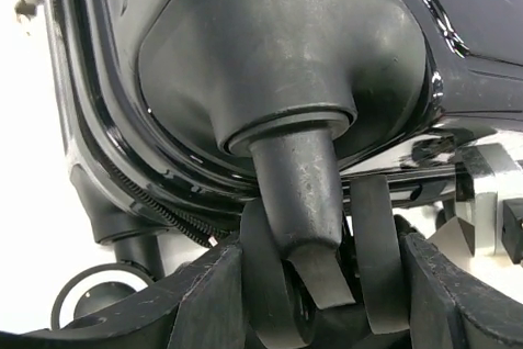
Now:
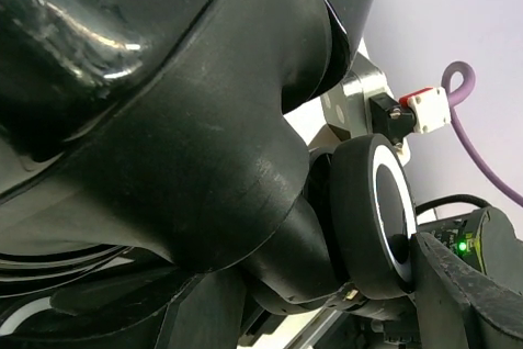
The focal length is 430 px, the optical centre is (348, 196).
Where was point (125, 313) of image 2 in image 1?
on the gripper
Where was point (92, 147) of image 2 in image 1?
moved
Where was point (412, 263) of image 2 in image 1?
moved
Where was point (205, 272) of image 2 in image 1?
on the gripper
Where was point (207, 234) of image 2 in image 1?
moved
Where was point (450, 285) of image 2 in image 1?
on the gripper
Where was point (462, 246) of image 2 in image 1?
out of view
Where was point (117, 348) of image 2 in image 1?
on the gripper
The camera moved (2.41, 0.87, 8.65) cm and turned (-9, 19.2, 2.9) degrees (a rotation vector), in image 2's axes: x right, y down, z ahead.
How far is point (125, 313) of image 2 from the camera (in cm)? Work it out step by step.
In image 1: it moves with the camera, so can't triangulate
Estimated depth ~ 8.2 cm
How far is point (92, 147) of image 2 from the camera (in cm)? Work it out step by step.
In image 1: it moved, so can't triangulate
Estimated depth ~ 6.6 cm
